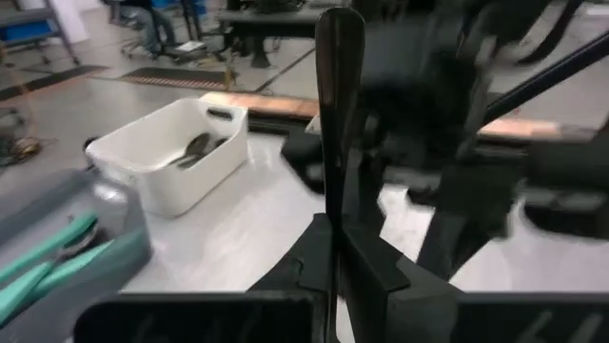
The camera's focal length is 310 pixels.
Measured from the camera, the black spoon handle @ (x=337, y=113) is 9.1 centimetres away.
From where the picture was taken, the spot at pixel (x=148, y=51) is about 436.0 centimetres away.
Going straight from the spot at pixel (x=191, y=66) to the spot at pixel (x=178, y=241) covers 403.8 centimetres.
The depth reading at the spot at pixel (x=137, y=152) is 45.4 centimetres.
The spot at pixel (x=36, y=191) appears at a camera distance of 36.1 centimetres.
